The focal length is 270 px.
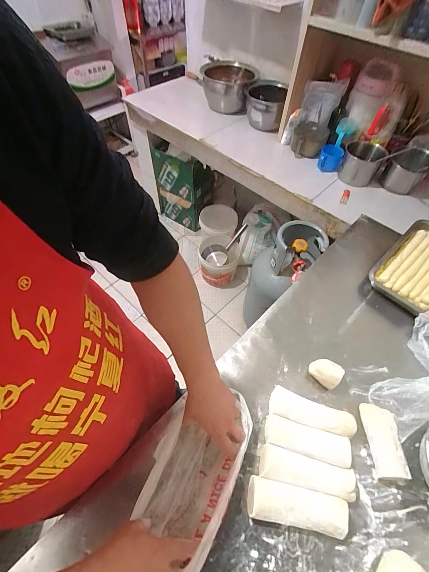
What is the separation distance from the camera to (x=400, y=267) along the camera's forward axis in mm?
766

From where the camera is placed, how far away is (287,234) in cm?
112.2

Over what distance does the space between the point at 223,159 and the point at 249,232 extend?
1.599 feet

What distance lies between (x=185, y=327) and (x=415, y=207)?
118.6cm

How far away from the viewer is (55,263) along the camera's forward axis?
0.785 feet

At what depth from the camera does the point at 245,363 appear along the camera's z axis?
2.019ft

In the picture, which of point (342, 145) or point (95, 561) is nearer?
point (95, 561)

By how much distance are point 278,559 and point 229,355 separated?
1.144ft

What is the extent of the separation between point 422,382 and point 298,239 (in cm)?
60.9

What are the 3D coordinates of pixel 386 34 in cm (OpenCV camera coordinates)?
(53.9, -78.7, 84.5)

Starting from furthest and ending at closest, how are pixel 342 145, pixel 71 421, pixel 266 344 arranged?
pixel 342 145 → pixel 266 344 → pixel 71 421

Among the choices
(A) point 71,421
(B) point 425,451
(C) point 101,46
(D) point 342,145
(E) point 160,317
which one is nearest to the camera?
(A) point 71,421

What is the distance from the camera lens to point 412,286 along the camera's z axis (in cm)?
73.5

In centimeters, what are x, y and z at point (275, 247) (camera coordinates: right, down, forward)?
(25.0, -15.9, 109.7)

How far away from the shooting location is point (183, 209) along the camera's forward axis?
185.7 cm

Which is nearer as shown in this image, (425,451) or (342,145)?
(425,451)

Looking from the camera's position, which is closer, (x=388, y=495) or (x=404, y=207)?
(x=388, y=495)

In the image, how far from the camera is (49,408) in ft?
0.90

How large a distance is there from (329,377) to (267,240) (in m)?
1.13

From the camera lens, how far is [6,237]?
0.19 meters

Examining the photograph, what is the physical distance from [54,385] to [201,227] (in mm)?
1672

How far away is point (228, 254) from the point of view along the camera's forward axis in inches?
65.50

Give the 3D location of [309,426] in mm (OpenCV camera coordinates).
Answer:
(185, 274, 527)
